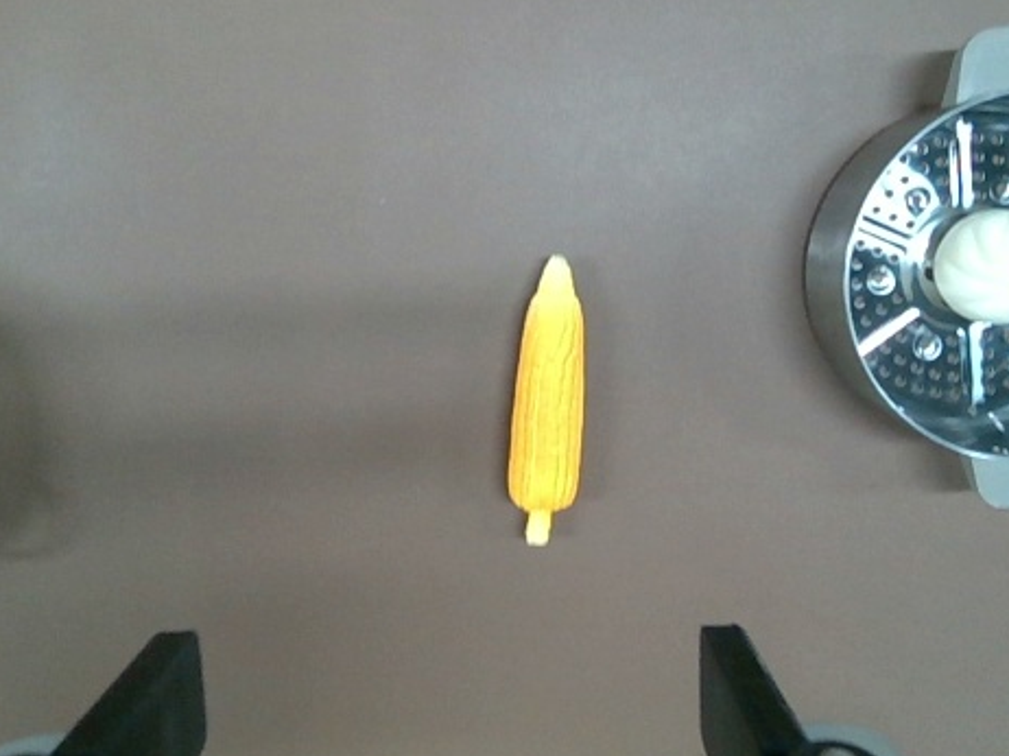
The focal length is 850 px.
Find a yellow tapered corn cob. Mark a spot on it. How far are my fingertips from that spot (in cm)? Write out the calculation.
Where the fingertips would meet: at (454, 641), depth ≈ 16.4 cm
Yellow tapered corn cob: at (544, 429), depth ≈ 59.2 cm
Ahead = object depth − fingertip depth = 59.2 − 16.4 = 42.8 cm
Right of the fingertips ≈ 3.5 cm
Down from the fingertips ≈ 0.7 cm
Distance = √(ahead² + right² + down²) = √(42.8² + 3.5² + 0.7²) = 42.9 cm
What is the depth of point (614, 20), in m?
0.588
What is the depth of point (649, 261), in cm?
61.2
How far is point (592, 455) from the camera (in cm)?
63.5
